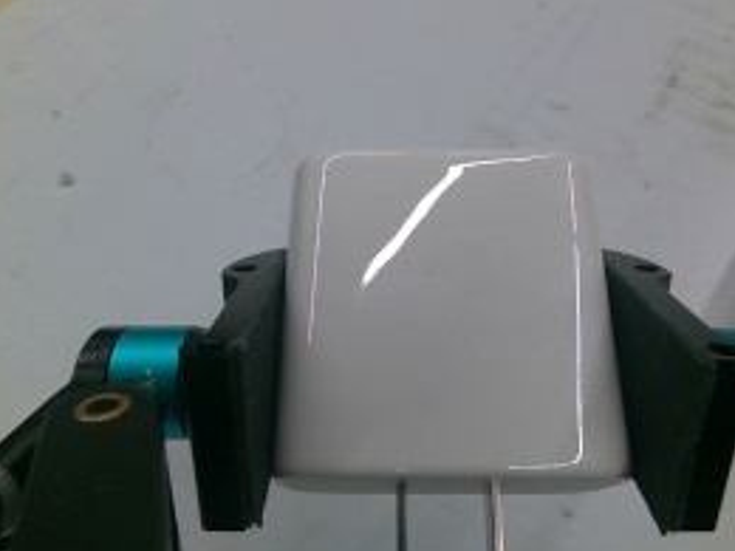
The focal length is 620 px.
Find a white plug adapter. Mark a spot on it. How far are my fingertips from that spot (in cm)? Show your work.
Where the fingertips would meet: at (437, 331), depth ≈ 11.4 cm
White plug adapter: at (453, 397), depth ≈ 8.8 cm
Ahead = object depth − fingertip depth = 8.8 − 11.4 = -2.6 cm
Right of the fingertips ≈ 0.0 cm
Down from the fingertips ≈ 0.8 cm
Distance = √(ahead² + right² + down²) = √((-2.6)² + 0.0² + 0.8²) = 2.7 cm
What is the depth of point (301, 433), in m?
0.087
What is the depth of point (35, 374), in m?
0.179
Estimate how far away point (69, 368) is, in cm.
18.0
